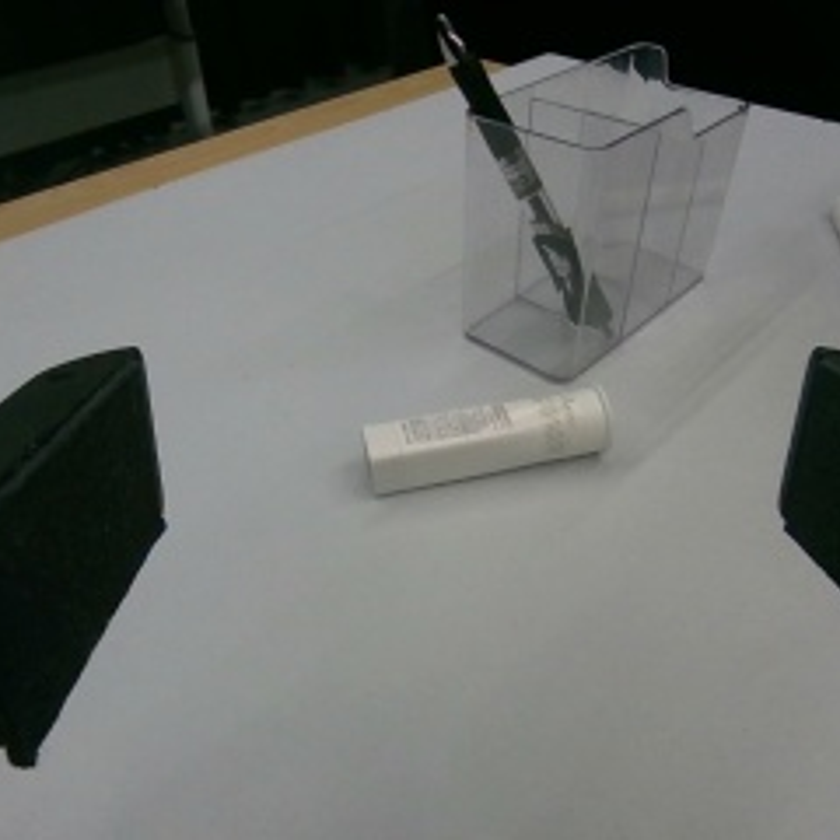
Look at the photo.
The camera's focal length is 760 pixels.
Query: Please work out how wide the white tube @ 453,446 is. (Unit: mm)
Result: 23 mm
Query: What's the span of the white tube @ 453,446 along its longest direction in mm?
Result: 88 mm
